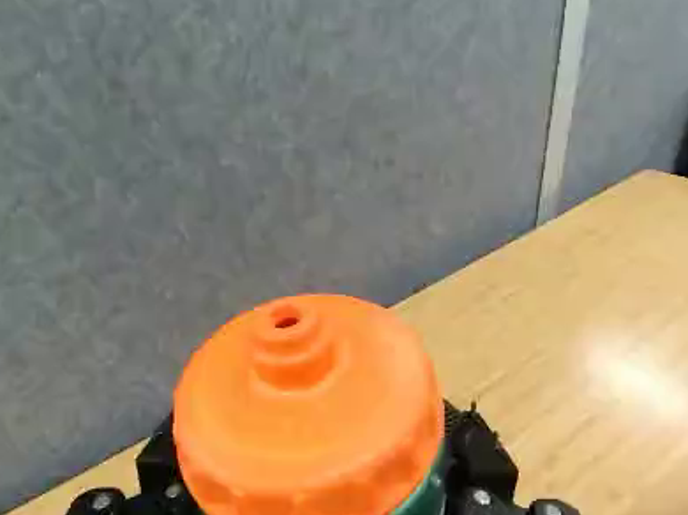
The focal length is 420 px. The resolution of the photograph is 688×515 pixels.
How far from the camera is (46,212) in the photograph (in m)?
0.291

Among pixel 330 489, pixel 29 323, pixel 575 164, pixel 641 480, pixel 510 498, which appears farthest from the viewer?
pixel 575 164

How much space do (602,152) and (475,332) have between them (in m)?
0.403

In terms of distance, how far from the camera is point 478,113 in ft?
1.617

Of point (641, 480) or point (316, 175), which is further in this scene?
point (316, 175)

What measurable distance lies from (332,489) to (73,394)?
14.08 inches

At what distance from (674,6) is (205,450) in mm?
801

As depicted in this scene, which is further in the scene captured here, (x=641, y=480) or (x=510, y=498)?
(x=641, y=480)

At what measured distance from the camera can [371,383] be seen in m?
0.093

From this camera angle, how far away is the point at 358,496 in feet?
0.267

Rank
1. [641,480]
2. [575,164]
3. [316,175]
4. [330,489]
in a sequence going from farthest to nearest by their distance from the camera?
1. [575,164]
2. [316,175]
3. [641,480]
4. [330,489]

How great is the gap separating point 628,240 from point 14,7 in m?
0.619

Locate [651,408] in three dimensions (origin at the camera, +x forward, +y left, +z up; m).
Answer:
(0.330, -0.246, -0.121)

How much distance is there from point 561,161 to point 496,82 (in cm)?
18.8

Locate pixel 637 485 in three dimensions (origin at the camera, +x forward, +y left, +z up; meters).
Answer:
(0.279, -0.205, -0.159)

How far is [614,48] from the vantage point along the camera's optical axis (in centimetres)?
57.8

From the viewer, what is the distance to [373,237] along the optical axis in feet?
1.550

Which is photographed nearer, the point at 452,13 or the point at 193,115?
the point at 193,115

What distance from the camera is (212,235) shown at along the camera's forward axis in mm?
367

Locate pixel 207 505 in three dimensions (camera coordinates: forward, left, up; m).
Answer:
(0.088, 0.031, -0.056)

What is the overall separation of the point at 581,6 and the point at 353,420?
59.2cm

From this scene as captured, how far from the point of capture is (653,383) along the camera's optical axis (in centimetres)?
34.9

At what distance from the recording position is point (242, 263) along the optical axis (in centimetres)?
39.3
